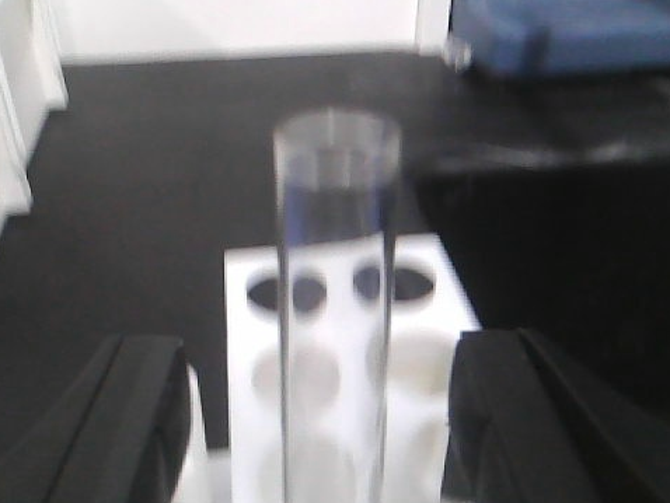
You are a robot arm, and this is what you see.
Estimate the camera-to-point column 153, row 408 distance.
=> 9.1 centimetres
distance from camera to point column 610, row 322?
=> 54.2 centimetres
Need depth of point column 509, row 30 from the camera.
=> 50.5 centimetres
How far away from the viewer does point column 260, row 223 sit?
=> 39.8 centimetres
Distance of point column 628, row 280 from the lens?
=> 51.9 centimetres
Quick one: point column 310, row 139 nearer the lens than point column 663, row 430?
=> no
